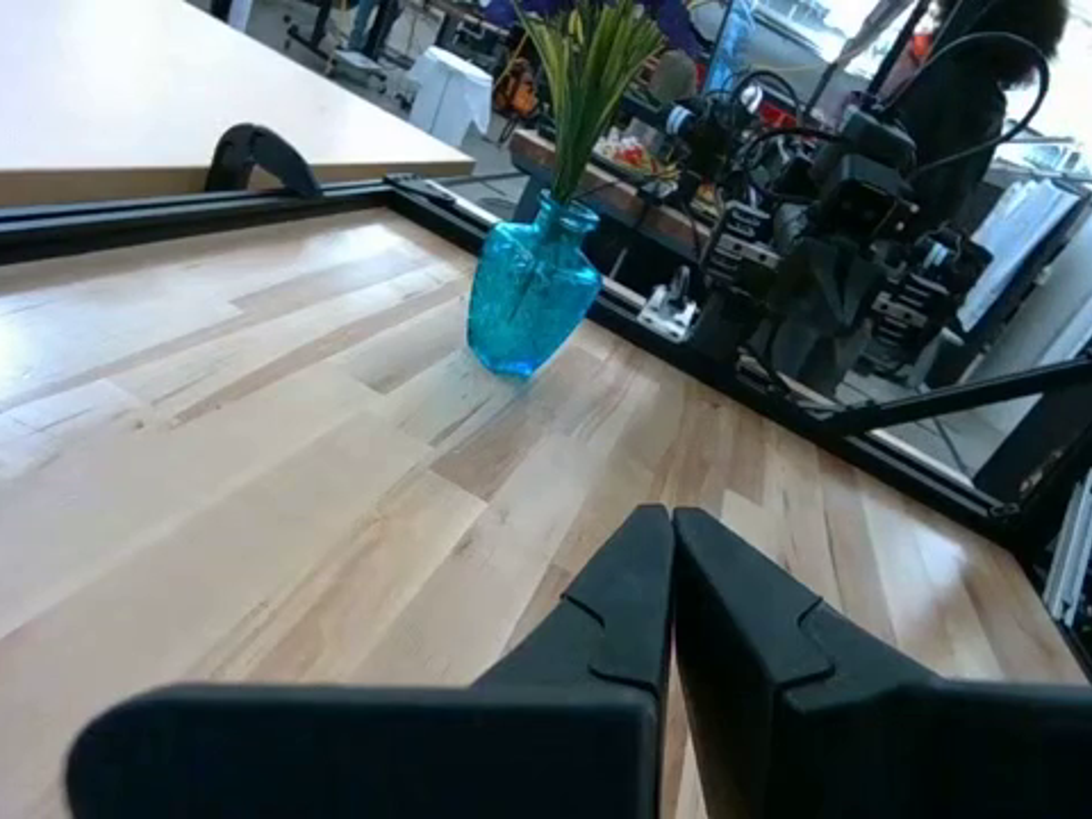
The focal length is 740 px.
Prompt: Estimate the blue vase's real width, not how big it looks in the image. Reply in plain English.
Response: 8.0 cm, roughly.

Prompt: Tell me the distance between the camera and the blue vase. Reply in plain English.
Response: Maybe 49.7 cm.

